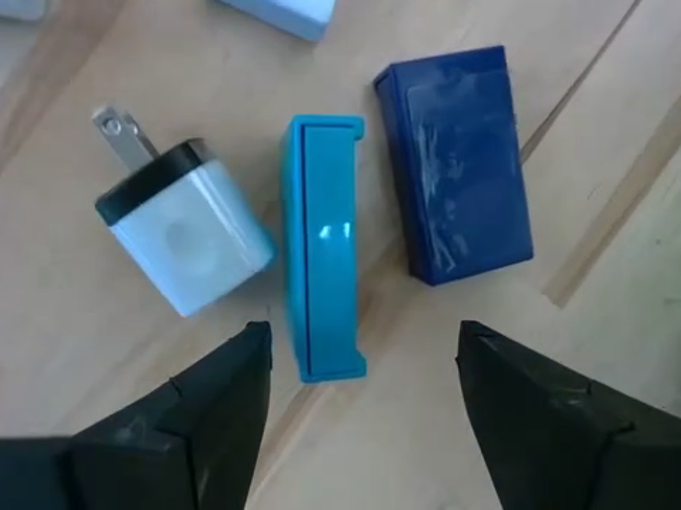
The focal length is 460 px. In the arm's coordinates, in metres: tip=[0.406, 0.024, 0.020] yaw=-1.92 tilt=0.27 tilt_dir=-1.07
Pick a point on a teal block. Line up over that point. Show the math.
Teal block: at (325, 289)
Where the gripper would land: (368, 339)
Gap right in the picture ≈ -0.011 m
Gap up in the picture ≈ 0.012 m
Picture right, in the arm's axes = (cos(yaw), sin(yaw)) = (cos(-1.92), sin(-1.92)) = (-0.342, -0.940)
Picture up, in the arm's axes = (-sin(yaw), cos(yaw)) = (0.940, -0.342)
Move = gap right × picture right + gap up × picture up = -0.011 × (-0.342, -0.940) + 0.012 × (0.940, -0.342) = (0.015, 0.006) m
Target = tip + move = (0.406, 0.024) + (0.015, 0.006) = (0.421, 0.030) m
Length of the move = √(0.015² + 0.006²) = 0.016 m
Lined up before the move (within 0.02 m)? 0.016 < 0.02, so yes
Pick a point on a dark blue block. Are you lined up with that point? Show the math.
Dark blue block: at (453, 162)
Where the gripper would land: (368, 339)
Gap right in the picture ≈ 0.027 m
Gap up in the picture ≈ 0.042 m
Picture right, in the arm's axes = (cos(yaw), sin(yaw)) = (cos(-1.92), sin(-1.92)) = (-0.342, -0.940)
Picture up, in the arm's axes = (-sin(yaw), cos(yaw)) = (0.940, -0.342)
Move = gap right × picture right + gap up × picture up = 0.027 × (-0.342, -0.940) + 0.042 × (0.940, -0.342) = (0.030, -0.040) m
Target = tip + move = (0.406, 0.024) + (0.030, -0.040) = (0.436, -0.016) m
Length of the move = √(0.030² + (-0.040)²) = 0.050 m
Lined up (within 0.02 m)? 0.050 ≥ 0.02, so no
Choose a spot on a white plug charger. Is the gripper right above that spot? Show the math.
White plug charger: at (183, 233)
Where the gripper would land: (368, 339)
Gap right in the picture ≈ -0.042 m
Gap up in the picture ≈ 0.025 m
Picture right, in the arm's axes = (cos(yaw), sin(yaw)) = (cos(-1.92), sin(-1.92)) = (-0.342, -0.940)
Picture up, in the arm's axes = (-sin(yaw), cos(yaw)) = (0.940, -0.342)
Move = gap right × picture right + gap up × picture up = -0.042 × (-0.342, -0.940) + 0.025 × (0.940, -0.342) = (0.038, 0.031) m
Target = tip + move = (0.406, 0.024) + (0.038, 0.031) = (0.444, 0.055) m
Length of the move = √(0.038² + 0.031²) = 0.049 m
Lined up (within 0.02 m)? 0.049 ≥ 0.02, so no
